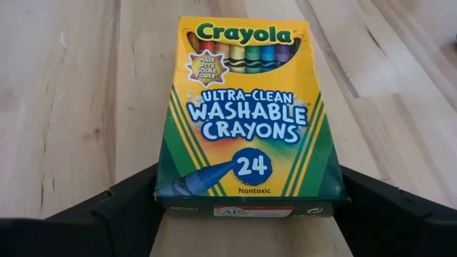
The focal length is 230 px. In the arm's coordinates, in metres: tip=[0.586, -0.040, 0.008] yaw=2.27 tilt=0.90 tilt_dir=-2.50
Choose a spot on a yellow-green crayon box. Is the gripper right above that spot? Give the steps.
Yellow-green crayon box: pixel (248, 163)
Where the gripper would land: (249, 170)
Offset right in the image ≈ -0.005 m
Offset up in the image ≈ -0.006 m, ignoring height (the point only appears above the landing spot because of the viewpoint)
Image right, in the arm's axes = (cos(yaw), sin(yaw)) = (cos(2.27), sin(2.27)) = (-0.644, 0.765)
Image up, in the arm's axes = (-sin(yaw), cos(yaw)) = (-0.765, -0.644)
Move = offset right × image right + offset up × image up = -0.005 × (-0.644, 0.765) + (-0.006) × (-0.765, -0.644) = (0.008, 0.000) m
New position = tip + move = (0.586, -0.040) + (0.008, 0.000) = (0.594, -0.040) m
Distance to move = √(0.008² + 0.000²) = 0.008 m
Lined up (within 0.02 m)? 0.008 < 0.02, so yes
